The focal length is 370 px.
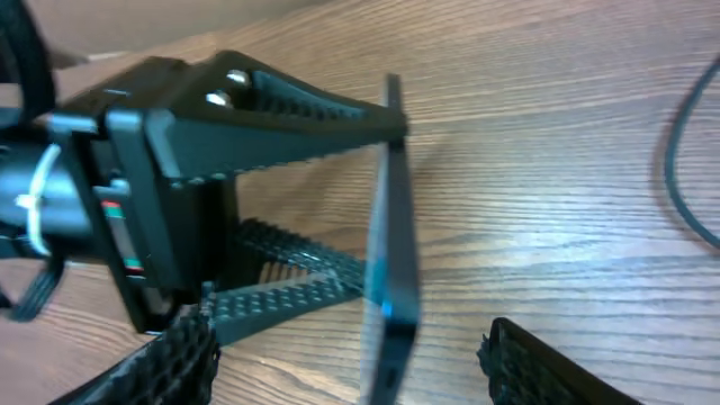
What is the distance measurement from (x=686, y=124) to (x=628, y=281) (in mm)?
110

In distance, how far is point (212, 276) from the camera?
6.62 inches

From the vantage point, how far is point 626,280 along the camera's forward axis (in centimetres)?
22.5

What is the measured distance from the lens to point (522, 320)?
0.243 m

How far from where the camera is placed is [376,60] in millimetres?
357

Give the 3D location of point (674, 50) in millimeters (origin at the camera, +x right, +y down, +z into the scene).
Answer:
(219, -104, 250)

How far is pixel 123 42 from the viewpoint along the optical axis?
1.918 ft

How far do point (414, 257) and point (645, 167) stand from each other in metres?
0.237

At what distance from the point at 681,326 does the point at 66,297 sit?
0.609 metres

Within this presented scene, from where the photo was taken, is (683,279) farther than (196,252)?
Yes

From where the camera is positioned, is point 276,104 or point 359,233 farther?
point 359,233

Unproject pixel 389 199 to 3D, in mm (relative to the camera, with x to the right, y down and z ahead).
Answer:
(9, 0, 102)

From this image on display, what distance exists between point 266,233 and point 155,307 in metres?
0.064

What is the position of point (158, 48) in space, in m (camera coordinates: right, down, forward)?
(-0.298, -0.228, 0.544)

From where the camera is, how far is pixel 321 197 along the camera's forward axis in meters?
0.339

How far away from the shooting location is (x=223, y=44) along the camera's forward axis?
1.544 ft

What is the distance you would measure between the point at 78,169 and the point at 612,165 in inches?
11.45

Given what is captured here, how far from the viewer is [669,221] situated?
22.4 centimetres

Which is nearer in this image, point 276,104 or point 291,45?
point 276,104

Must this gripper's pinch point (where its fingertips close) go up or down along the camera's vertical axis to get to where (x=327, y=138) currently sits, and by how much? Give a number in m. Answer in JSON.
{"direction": "up", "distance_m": 0.055}

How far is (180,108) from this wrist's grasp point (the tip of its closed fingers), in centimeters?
7.8

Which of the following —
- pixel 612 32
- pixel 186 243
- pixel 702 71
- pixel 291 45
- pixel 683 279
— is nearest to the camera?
pixel 186 243

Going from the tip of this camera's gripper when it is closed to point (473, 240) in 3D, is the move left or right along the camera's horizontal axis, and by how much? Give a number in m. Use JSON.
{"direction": "right", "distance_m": 0.086}

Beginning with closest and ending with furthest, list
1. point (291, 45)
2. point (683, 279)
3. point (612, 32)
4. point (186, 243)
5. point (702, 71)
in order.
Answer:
point (186, 243) < point (683, 279) < point (702, 71) < point (612, 32) < point (291, 45)

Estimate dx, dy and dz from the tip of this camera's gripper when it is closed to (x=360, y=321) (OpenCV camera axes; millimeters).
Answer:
(3, 61, 194)

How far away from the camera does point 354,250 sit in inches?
12.15

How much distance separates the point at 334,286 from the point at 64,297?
469mm
